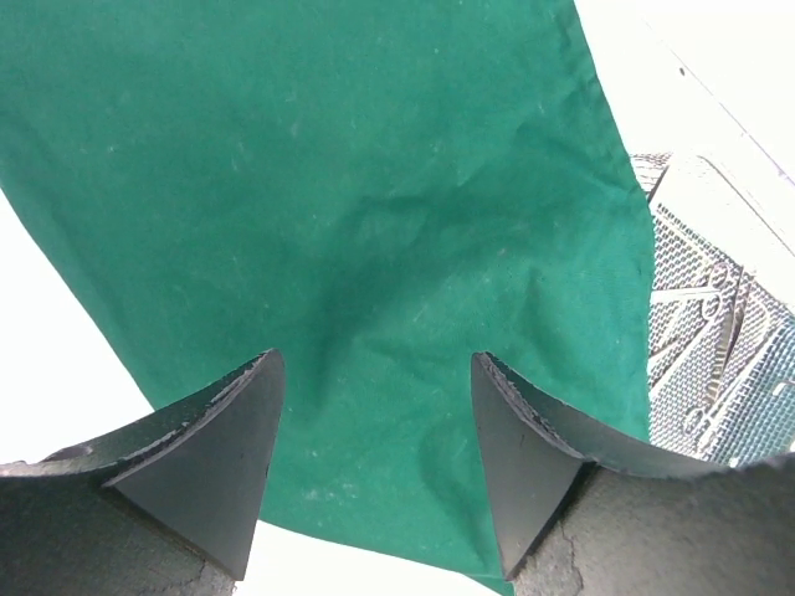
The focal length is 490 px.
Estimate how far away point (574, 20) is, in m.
0.27
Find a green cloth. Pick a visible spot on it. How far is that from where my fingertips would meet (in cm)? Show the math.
Where the fingertips would meet: pixel (378, 359), depth: about 14.9 cm
Green cloth: pixel (379, 191), depth: about 26.9 cm
Ahead = object depth - fingertip depth = 26.9 - 14.9 = 12.0 cm
Right of the fingertips: about -0.4 cm
Down from the fingertips: about -7.9 cm
Straight-line distance = sqrt(ahead^2 + right^2 + down^2) = sqrt(12.0^2 + (-0.4)^2 + (-7.9)^2) = 14.4 cm
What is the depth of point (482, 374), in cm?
13.0
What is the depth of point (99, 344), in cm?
23.7
